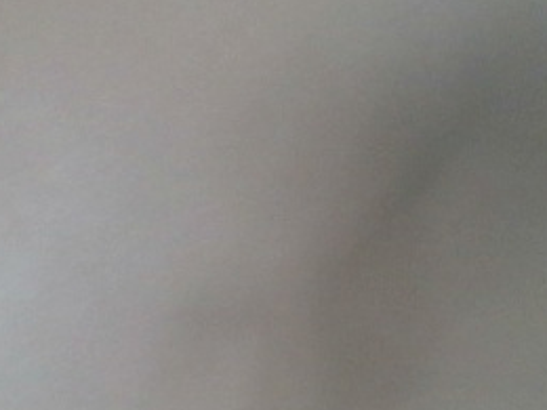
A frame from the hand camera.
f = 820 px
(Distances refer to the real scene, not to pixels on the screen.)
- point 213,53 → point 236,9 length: 2.1 centimetres.
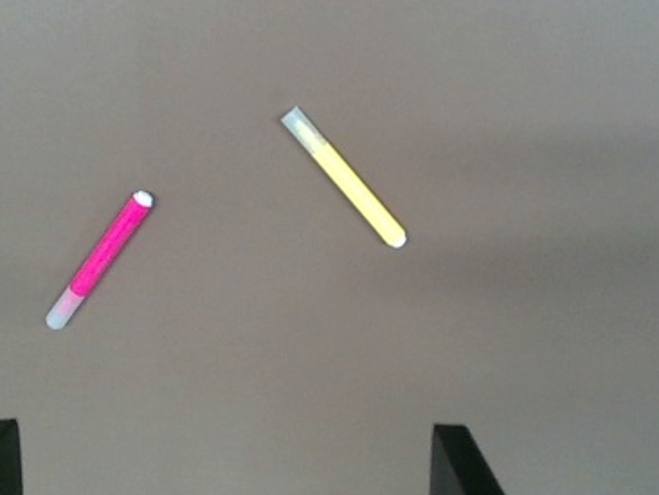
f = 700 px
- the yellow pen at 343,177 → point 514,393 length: 23.6 centimetres.
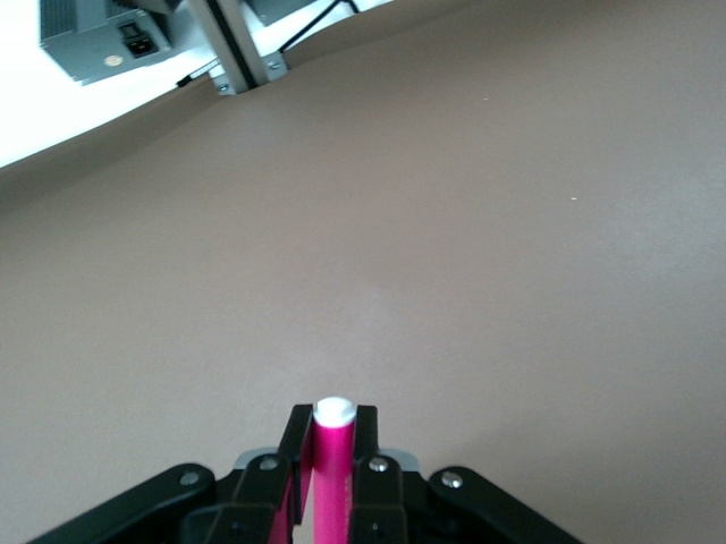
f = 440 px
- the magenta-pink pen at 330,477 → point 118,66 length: 55.7 centimetres.
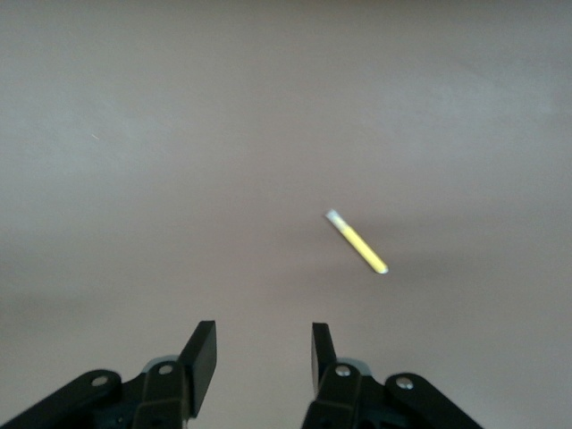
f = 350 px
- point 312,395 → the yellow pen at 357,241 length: 26.9 centimetres.
